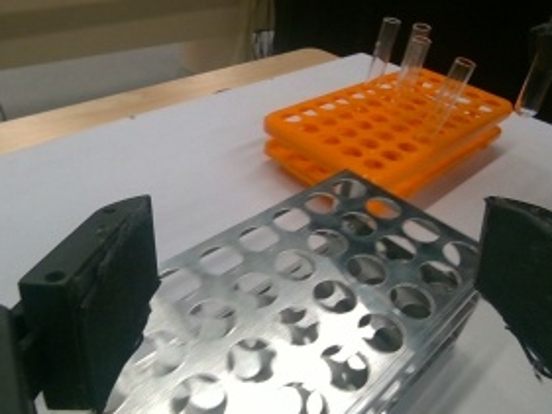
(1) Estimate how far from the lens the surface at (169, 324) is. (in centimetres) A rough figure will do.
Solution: 16 centimetres.
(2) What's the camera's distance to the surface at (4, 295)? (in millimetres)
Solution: 253 millimetres.
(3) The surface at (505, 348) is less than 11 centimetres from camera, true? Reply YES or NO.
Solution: NO.
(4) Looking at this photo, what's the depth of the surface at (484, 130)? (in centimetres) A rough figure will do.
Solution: 40 centimetres.
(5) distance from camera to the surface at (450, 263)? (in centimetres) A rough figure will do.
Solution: 20 centimetres.
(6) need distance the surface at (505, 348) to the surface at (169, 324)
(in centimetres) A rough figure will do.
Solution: 21 centimetres.
